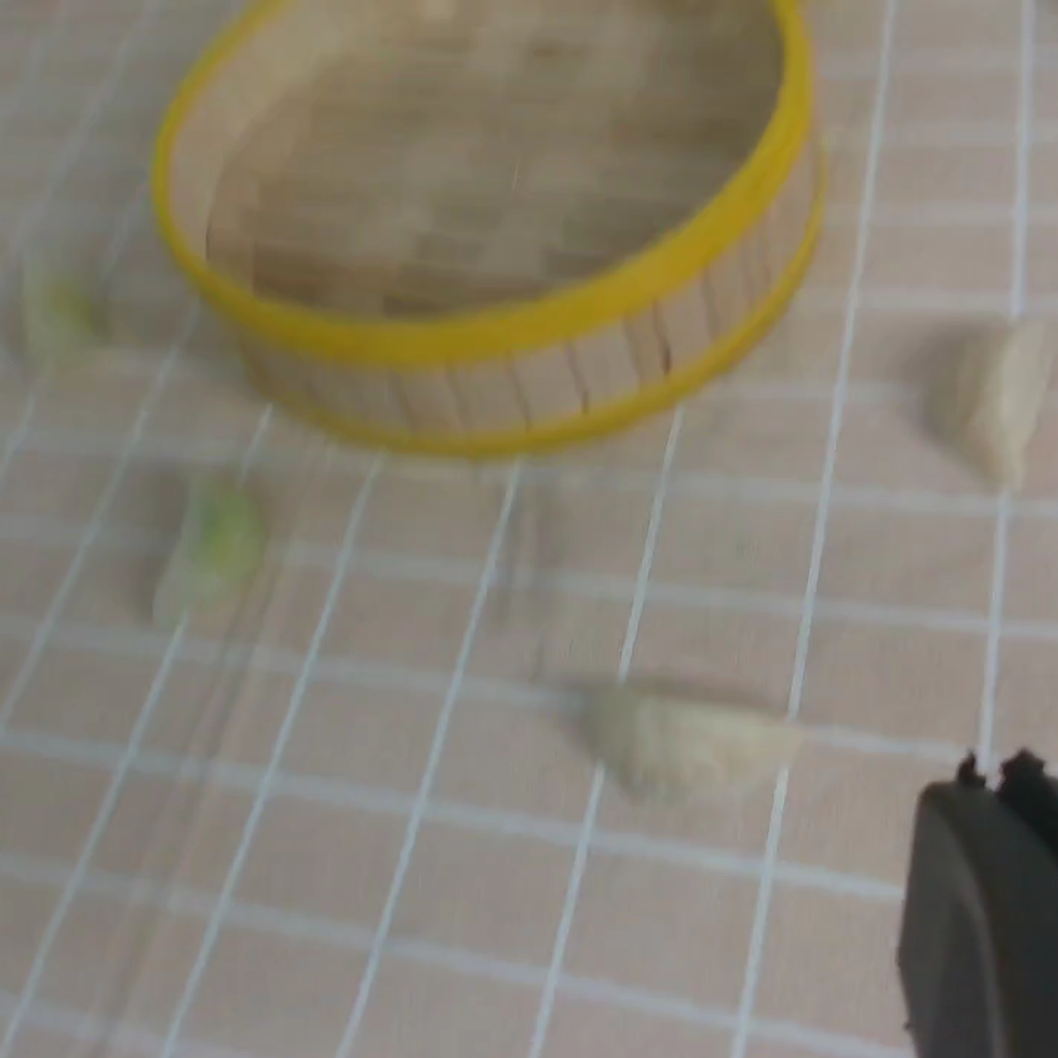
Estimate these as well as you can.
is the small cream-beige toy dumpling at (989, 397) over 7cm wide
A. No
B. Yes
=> A.
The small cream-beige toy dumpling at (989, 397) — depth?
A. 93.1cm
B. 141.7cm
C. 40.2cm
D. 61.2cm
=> C.
